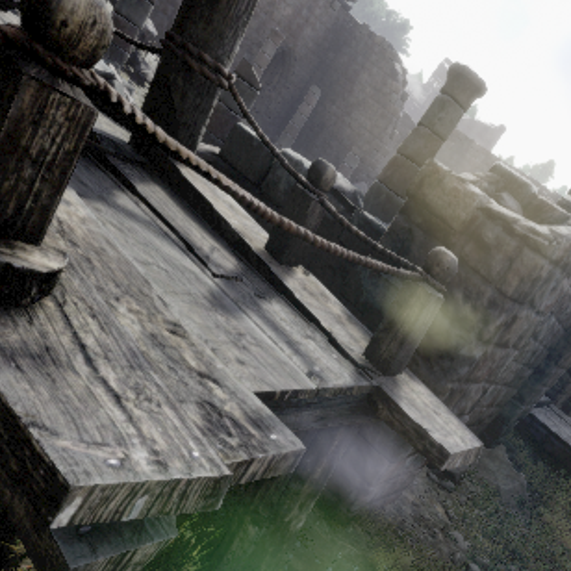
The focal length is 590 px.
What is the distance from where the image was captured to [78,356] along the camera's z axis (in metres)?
1.74

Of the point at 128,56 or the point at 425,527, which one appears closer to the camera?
the point at 425,527

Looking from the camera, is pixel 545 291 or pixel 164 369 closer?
pixel 164 369

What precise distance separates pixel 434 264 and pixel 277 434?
1554mm

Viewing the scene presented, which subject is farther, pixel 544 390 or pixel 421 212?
pixel 544 390

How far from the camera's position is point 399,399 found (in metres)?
3.28

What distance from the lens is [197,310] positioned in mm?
2970

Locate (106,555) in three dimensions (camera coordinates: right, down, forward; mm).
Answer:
(-428, 661, 1465)

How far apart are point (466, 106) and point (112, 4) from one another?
1057cm

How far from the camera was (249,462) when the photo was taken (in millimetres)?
2035

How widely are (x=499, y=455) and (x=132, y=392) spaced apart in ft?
28.1

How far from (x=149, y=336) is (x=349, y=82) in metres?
29.6

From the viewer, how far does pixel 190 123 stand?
15.4 ft

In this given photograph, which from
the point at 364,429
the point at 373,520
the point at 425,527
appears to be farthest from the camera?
the point at 425,527

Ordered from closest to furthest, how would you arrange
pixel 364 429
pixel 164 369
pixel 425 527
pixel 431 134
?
pixel 164 369, pixel 364 429, pixel 425 527, pixel 431 134

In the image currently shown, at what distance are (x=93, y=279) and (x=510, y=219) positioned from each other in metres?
3.49

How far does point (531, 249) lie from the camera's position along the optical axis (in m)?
4.70

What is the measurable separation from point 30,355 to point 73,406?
202 millimetres

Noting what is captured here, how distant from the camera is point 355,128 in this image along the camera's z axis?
29.5 m

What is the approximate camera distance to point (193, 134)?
4.73 m

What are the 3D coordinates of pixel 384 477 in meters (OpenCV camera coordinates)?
(0.92, 1.80, 5.29)

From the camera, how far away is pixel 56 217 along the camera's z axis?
9.81 feet

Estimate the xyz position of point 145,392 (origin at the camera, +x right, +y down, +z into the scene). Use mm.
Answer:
(-383, 312, 1755)
